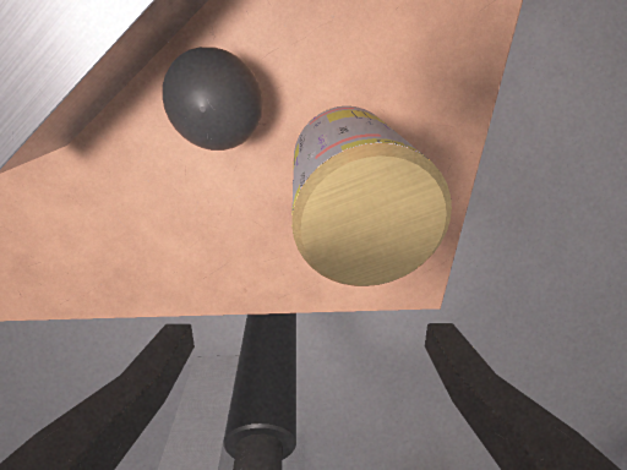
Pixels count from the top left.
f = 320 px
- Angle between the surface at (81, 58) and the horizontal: 0°
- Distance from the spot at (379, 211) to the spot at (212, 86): 0.106 meters
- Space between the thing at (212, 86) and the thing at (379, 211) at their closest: 0.028 meters
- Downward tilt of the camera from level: 60°
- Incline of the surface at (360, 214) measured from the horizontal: 0°
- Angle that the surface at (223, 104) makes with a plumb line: 67°
